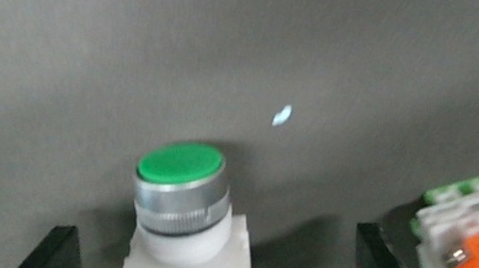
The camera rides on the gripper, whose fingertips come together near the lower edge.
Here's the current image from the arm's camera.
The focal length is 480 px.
The green-capped button located at 181,162 sits 0.047 m from the gripper's fingertips.
